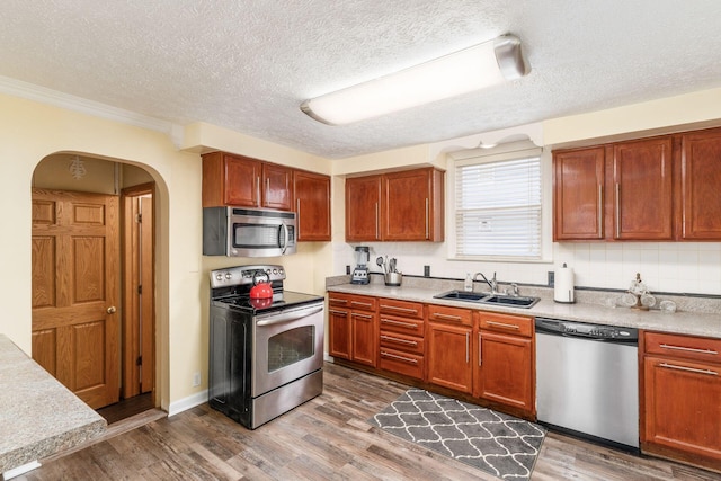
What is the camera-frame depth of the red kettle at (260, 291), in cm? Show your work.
Edges: (249, 291), (273, 291)
True size across the line of sight ≈ 20.7 cm
Size in pixels = 273 - 249 = 24 px
Focal length ≈ 350 px
Distance = focal length · true size / size in pixels = 350 · 20.7 / 24 = 301.9 cm
